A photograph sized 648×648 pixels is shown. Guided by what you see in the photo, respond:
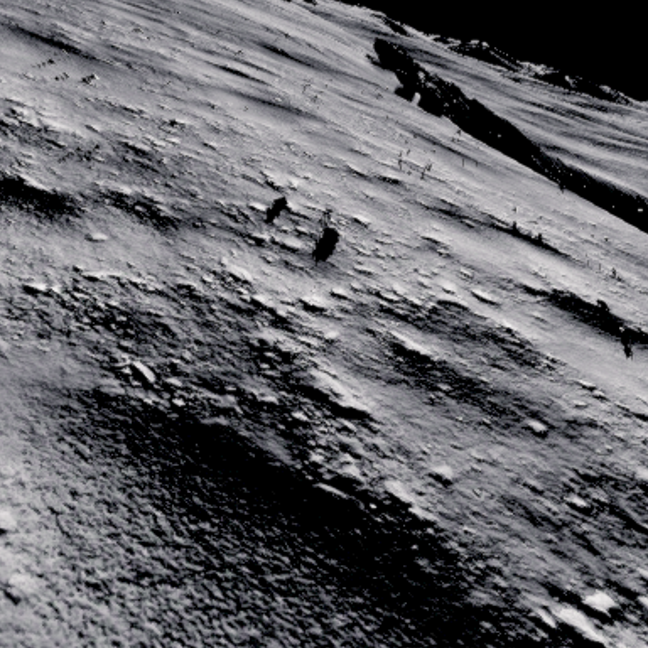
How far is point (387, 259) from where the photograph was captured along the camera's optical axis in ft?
7.19

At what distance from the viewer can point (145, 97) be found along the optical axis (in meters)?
3.16

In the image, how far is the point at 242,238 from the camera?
1.87m

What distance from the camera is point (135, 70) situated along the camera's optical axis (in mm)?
3752

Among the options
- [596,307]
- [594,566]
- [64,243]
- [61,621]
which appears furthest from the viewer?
[596,307]

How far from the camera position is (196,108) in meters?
3.33

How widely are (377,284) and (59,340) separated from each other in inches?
45.2

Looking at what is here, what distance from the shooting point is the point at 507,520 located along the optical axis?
3.75 feet

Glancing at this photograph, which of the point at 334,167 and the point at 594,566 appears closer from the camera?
the point at 594,566

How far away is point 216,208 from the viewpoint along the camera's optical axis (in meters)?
2.03

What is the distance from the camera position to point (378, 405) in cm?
132

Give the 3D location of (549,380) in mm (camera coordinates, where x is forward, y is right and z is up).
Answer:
(1770, 667, -172)

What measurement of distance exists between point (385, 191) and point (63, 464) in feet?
8.44

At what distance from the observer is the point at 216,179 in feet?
7.58

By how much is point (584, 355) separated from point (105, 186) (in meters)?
1.79

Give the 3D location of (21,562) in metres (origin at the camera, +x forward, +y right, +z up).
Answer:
(0.68, -0.41, -0.33)

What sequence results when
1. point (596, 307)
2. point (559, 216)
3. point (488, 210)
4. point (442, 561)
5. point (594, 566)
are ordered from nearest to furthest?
point (442, 561) → point (594, 566) → point (596, 307) → point (488, 210) → point (559, 216)

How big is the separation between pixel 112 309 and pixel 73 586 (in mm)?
703

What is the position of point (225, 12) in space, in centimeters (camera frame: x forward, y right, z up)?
(1333, -253, 779)

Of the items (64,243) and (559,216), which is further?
(559,216)

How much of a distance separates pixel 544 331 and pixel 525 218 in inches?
91.8

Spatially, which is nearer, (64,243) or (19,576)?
(19,576)

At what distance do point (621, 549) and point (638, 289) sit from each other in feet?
8.59
